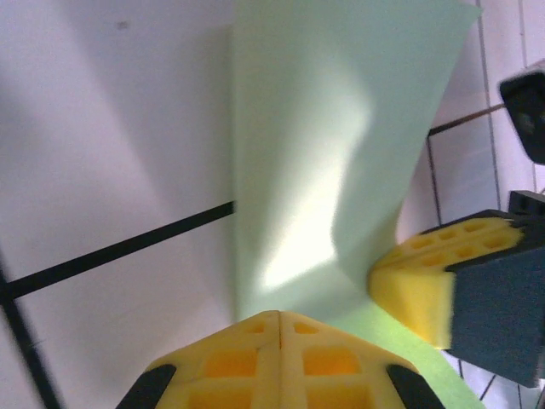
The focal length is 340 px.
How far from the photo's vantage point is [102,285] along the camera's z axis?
8.7cm

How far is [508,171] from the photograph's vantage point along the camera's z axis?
11.04 inches

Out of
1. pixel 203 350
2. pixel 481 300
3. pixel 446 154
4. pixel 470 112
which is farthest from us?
pixel 470 112

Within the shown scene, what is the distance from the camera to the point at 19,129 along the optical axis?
76 mm

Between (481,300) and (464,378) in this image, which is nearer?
(481,300)

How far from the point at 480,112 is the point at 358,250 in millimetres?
170

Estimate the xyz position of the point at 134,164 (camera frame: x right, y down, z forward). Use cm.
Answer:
(-3.7, -1.1, 9.2)

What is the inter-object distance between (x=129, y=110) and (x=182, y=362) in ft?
0.21

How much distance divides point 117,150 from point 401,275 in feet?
0.39

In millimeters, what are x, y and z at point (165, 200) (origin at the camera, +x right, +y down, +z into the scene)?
(-30, -2, 97)

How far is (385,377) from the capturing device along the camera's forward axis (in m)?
0.06

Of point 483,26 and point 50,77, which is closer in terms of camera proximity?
point 50,77

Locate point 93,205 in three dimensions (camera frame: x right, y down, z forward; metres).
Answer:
(-0.045, 0.000, 0.085)

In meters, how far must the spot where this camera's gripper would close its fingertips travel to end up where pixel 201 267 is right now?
0.03

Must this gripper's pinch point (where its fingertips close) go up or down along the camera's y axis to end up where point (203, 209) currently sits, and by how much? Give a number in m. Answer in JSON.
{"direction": "up", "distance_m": 0.033}

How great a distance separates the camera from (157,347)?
0.10 meters

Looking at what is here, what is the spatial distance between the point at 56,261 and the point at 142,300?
0.02 m

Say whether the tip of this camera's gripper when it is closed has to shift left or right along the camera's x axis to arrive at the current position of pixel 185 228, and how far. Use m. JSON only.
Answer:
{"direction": "left", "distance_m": 0.027}

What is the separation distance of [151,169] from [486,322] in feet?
0.43

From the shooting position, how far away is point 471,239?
0.468ft

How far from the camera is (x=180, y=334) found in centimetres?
10.0

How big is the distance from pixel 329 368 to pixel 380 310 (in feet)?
0.32

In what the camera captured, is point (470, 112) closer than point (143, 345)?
No

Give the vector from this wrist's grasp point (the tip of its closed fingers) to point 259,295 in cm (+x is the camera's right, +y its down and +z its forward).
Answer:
(-0.5, -0.3, 2.4)

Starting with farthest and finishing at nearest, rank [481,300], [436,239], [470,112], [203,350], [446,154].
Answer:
[470,112] > [446,154] > [436,239] > [481,300] > [203,350]

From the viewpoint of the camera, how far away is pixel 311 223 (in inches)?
5.07

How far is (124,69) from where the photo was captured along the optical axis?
0.09 m
